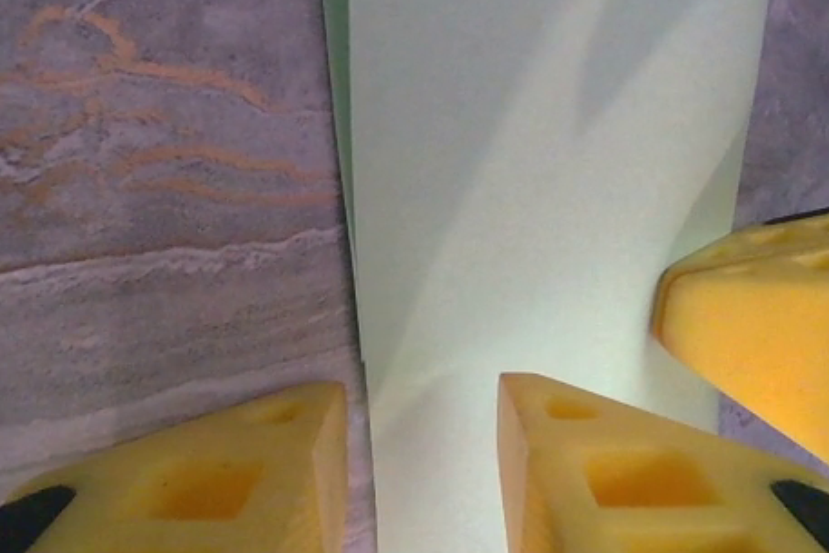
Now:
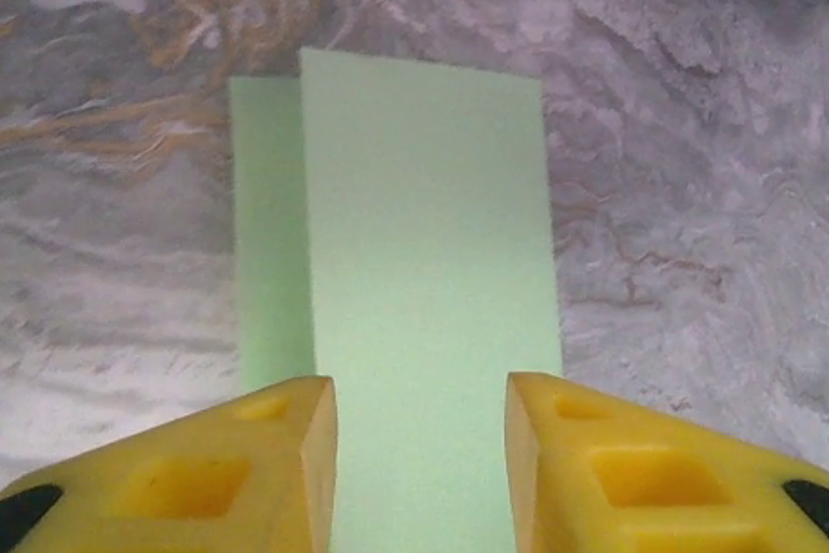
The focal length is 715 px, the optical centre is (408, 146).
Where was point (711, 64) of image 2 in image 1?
out of view
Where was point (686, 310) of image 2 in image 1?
hidden
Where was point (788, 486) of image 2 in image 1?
on the gripper
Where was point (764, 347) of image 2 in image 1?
out of view
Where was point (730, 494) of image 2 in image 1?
on the gripper
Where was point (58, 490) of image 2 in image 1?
on the gripper
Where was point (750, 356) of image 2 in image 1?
out of view
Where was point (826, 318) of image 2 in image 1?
out of view
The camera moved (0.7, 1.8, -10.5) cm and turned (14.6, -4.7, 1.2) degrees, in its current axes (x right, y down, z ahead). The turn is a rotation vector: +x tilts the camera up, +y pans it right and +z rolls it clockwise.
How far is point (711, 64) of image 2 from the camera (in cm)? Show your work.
Match in image 1: out of view, so can't triangulate
Estimated depth ≈ 27.3 cm
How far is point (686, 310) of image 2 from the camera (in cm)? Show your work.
Match in image 1: hidden, so can't triangulate
Estimated depth ≈ 26.2 cm
